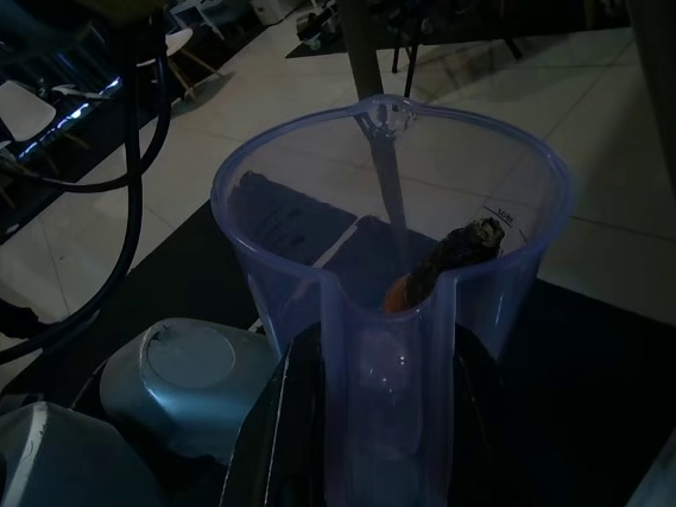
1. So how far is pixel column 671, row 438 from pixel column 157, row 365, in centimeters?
roughly 73 cm
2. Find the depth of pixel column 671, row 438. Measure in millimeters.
roughly 680 mm
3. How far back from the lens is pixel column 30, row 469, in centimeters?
roughly 19 cm
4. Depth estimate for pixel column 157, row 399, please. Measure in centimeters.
roughly 27 cm
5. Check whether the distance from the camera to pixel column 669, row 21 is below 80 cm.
yes
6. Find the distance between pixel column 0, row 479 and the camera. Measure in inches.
roughly 7 in
